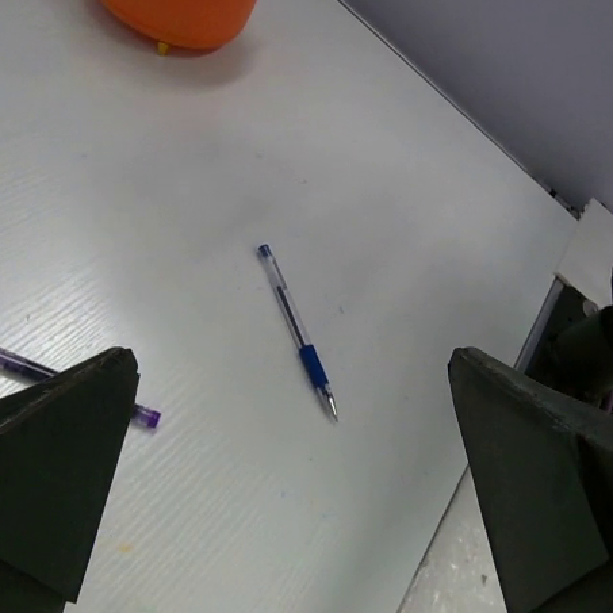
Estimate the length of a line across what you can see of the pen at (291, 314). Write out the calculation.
Physical size ≈ 13.4 cm
Opposite edges: (263, 245), (335, 420)
Apparent size = √((335 − 263)² + (420 − 245)²) = 189 px
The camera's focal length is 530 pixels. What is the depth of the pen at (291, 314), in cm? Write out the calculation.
Distance = focal length × physical size / apparent size = 530 × 13.4 / 189 = 37.6 cm
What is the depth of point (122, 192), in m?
0.363
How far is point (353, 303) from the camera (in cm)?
40.5
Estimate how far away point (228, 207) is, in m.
0.398
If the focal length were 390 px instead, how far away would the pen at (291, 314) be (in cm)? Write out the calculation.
Distance = focal length × physical size / apparent size = 390 × 13.4 / 189 = 27.7 cm
